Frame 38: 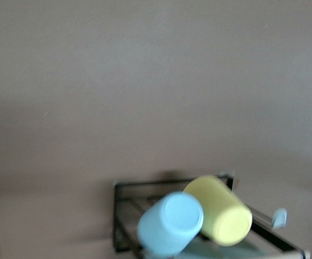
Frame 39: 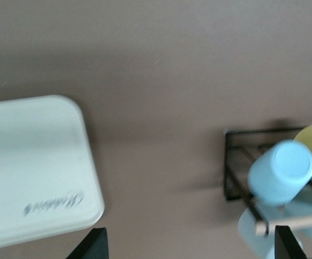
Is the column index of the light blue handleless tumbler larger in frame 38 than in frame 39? No
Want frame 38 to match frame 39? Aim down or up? Down
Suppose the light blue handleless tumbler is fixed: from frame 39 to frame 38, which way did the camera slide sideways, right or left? Right
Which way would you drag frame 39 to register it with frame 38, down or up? Down
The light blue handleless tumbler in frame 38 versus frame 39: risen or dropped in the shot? Dropped
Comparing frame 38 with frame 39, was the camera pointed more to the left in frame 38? No
